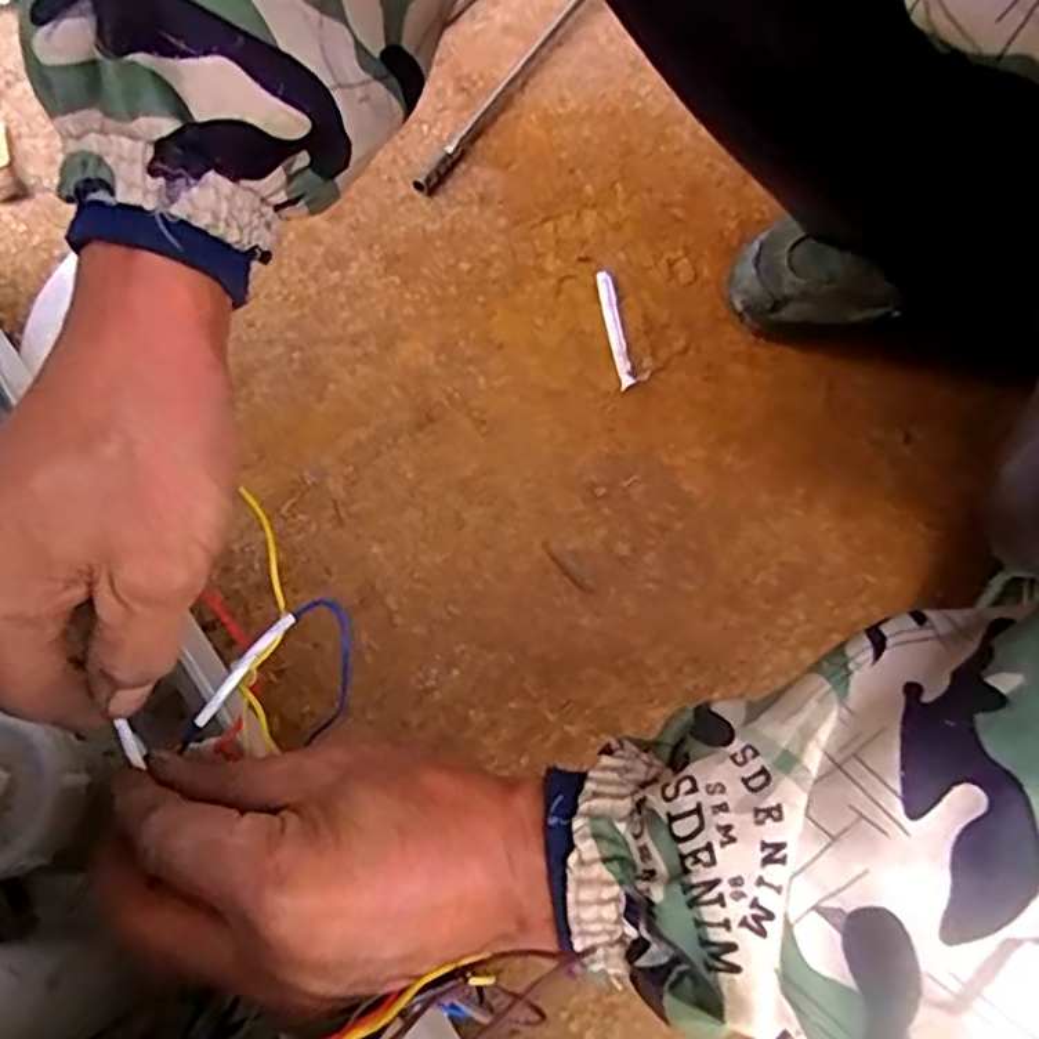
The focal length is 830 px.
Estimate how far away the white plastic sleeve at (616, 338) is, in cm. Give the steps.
Edge pixels: (601, 270), (629, 388)
True size ≈ 8.4 cm
Size in pixels = √((629 - 601)² + (388 - 270)²) = 121 px
Depth = focal length × true size / size in pixels = 830 × 8.4 / 121 = 57.6 cm
